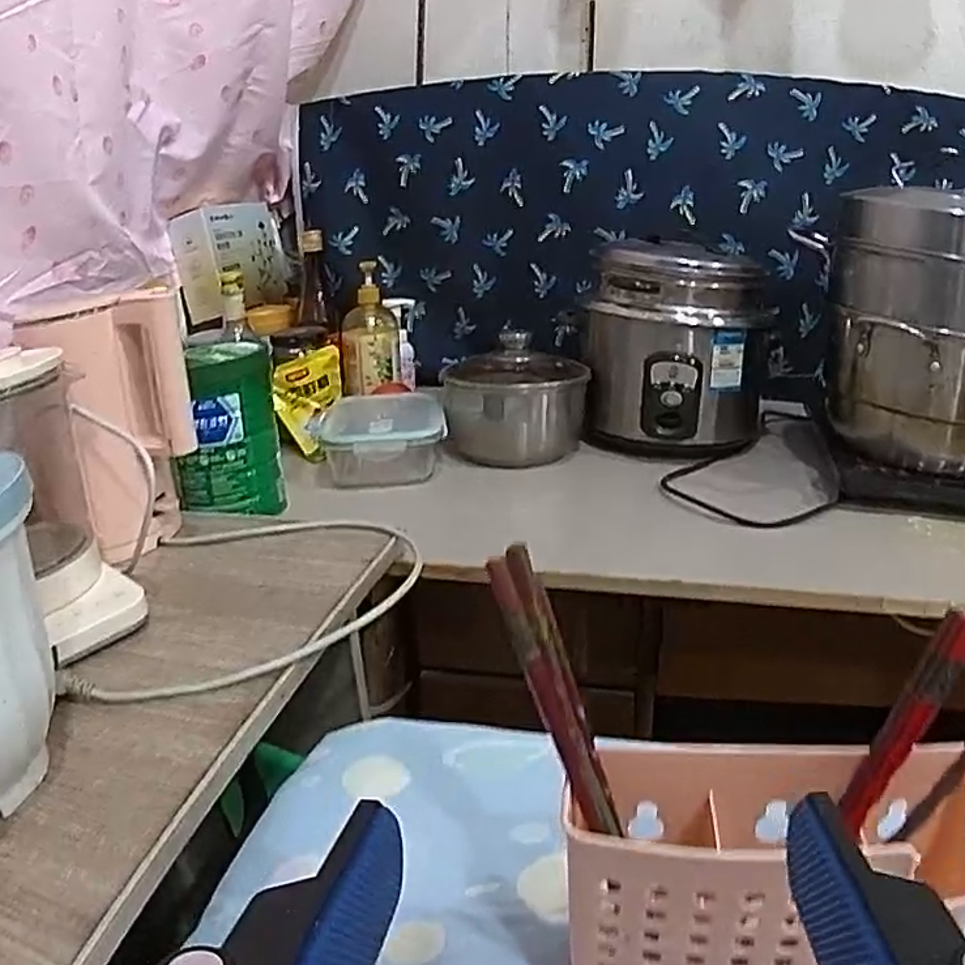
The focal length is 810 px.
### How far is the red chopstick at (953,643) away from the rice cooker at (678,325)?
Roughly 69.7 centimeters.

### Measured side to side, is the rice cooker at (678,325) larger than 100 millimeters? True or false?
True.

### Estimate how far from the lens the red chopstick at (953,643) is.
Roughly 30.7 centimeters.

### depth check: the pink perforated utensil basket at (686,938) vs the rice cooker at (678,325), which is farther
The rice cooker.

